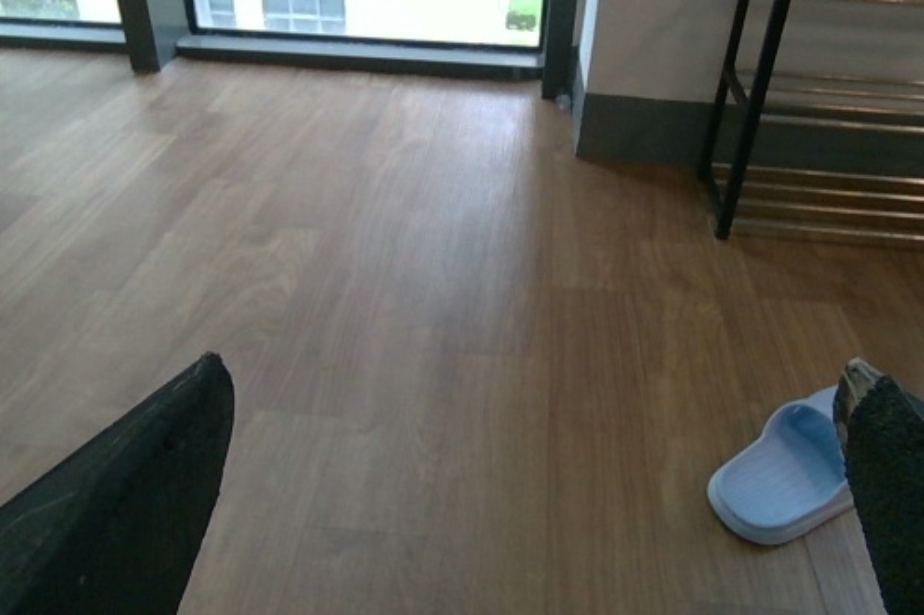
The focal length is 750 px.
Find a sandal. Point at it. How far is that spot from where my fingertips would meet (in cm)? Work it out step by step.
Where the fingertips would meet: at (525, 381), depth ≈ 10.2 cm
Sandal: at (781, 471), depth ≈ 67.1 cm
Ahead = object depth - fingertip depth = 67.1 - 10.2 = 56.9 cm
Right of the fingertips ≈ 28.4 cm
Down from the fingertips ≈ 20.3 cm
Straight-line distance = √(ahead² + right² + down²) = √(56.9² + 28.4² + 20.3²) = 66.8 cm
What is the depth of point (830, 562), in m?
0.63
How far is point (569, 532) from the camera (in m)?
0.66
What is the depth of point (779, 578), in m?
0.62
